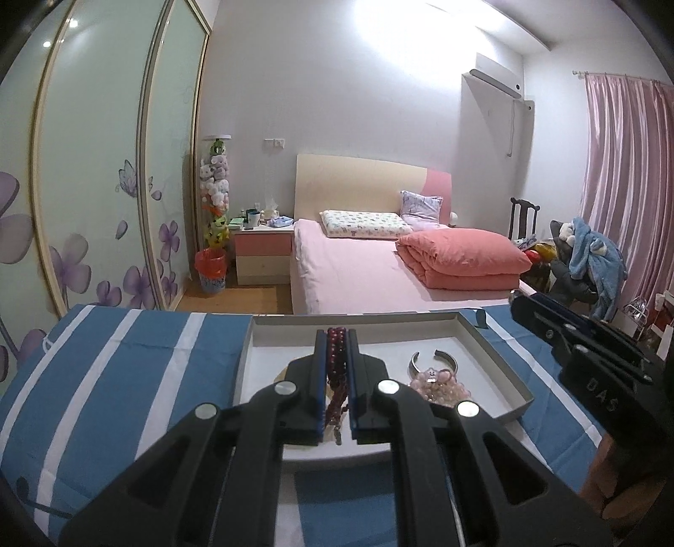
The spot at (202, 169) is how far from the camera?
That's 166.4 centimetres.
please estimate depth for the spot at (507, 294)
It's roughly 122.2 centimetres from the lens.
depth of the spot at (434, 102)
Maybe 194.2 centimetres.
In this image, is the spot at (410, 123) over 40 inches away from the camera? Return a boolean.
true
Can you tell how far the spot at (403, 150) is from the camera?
The camera is 209.9 centimetres from the spot at (403, 150).
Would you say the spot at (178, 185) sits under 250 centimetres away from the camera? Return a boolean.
true
